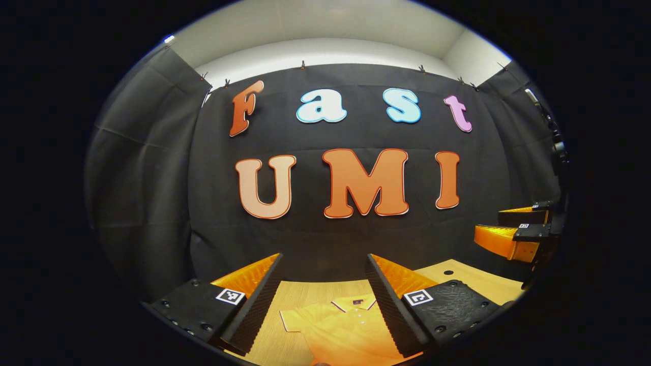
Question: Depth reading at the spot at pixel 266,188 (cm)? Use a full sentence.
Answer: Along the camera's viewing axis, the spot at pixel 266,188 is 37.9 centimeters out.

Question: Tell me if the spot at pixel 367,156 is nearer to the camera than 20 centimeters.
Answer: No

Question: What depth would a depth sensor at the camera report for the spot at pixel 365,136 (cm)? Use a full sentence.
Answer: In this image, the depth of the spot at pixel 365,136 is roughly 37.5 centimeters.

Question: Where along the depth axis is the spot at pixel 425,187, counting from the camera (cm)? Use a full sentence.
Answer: Relative to the camera, the spot at pixel 425,187 sits at a depth of 36.4 centimeters.

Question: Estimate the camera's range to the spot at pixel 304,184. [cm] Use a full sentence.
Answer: Seen from the camera, the spot at pixel 304,184 lies at a depth of 37.7 centimeters.

